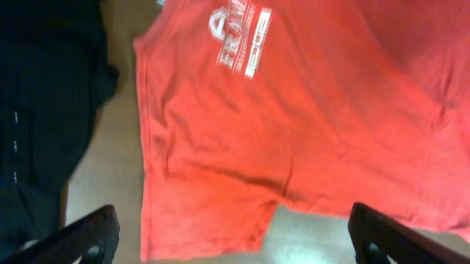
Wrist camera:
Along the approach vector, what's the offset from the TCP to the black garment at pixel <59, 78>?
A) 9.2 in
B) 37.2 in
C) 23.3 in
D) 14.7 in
A) 9.2 in
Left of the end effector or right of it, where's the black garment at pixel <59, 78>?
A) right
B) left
B) left
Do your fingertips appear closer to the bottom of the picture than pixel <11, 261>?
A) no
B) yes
A) no
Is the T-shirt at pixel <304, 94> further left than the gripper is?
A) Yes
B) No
B) No
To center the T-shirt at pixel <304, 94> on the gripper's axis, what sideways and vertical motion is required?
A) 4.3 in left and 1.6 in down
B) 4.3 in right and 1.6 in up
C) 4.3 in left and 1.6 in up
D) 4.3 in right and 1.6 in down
D) 4.3 in right and 1.6 in down
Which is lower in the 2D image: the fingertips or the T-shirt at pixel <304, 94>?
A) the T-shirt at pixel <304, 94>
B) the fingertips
B) the fingertips
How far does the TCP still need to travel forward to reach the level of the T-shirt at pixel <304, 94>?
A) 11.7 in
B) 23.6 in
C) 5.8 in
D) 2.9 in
A) 11.7 in
